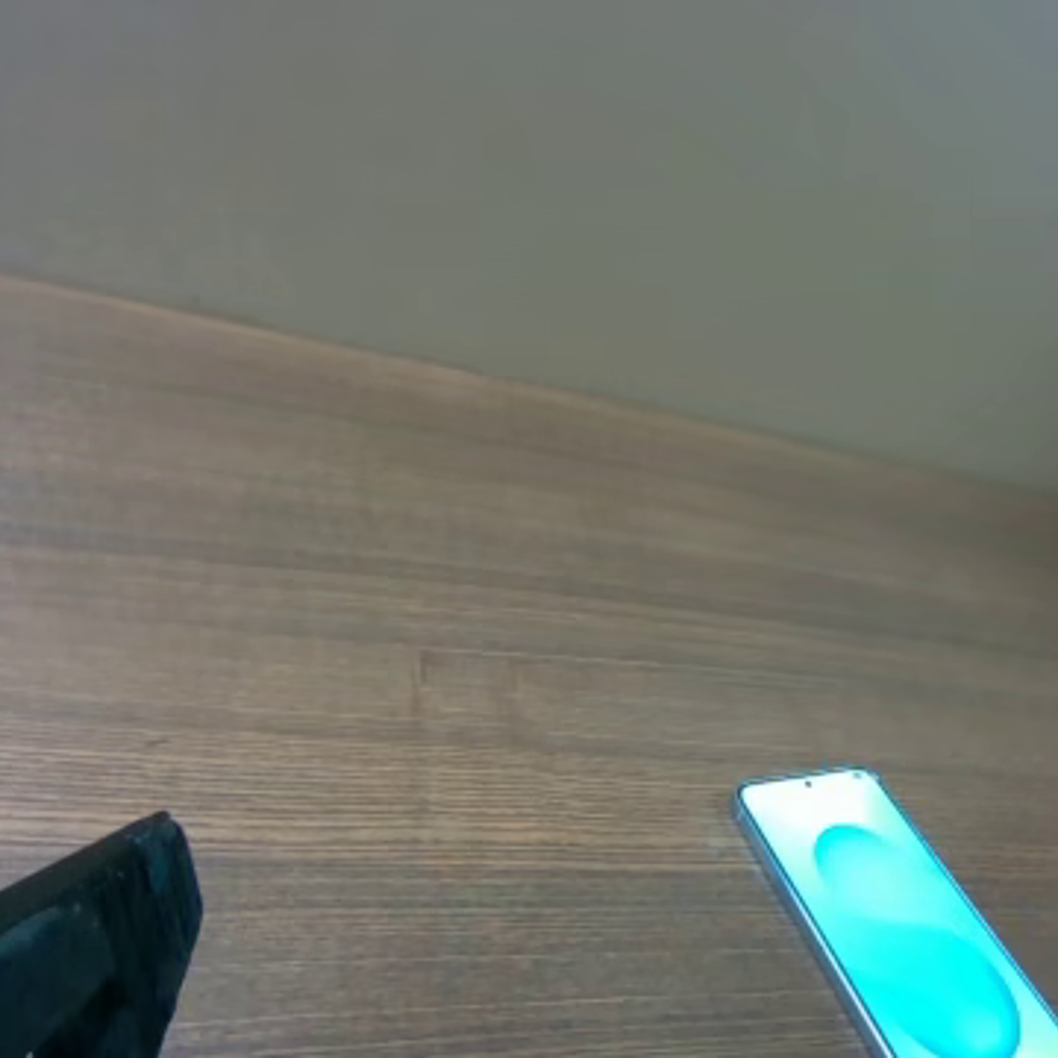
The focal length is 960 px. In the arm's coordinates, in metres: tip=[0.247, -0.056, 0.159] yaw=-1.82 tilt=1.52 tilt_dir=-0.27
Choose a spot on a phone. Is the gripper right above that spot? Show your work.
Phone: at (891, 936)
Where the gripper would land: below the image
Error right in the image ≈ 0.139 m
Error up in the image ≈ 0.148 m
Image right, in the arm's axes = (cos(yaw), sin(yaw)) = (cos(-1.82), sin(-1.82)) = (-0.247, -0.969)
Image up, in the arm's axes = (-sin(yaw), cos(yaw)) = (0.969, -0.247)
Move = error right × image right + error up × image up = 0.139 × (-0.247, -0.969) + 0.148 × (0.969, -0.247) = (0.109, -0.171) m
Goal = tip + move = (0.247, -0.056) + (0.109, -0.171) = (0.356, -0.227) m
Length of the move = √(0.109² + (-0.171)²) = 0.203 m
Lined up (within 0.02 m)? 0.203 ≥ 0.02, so no
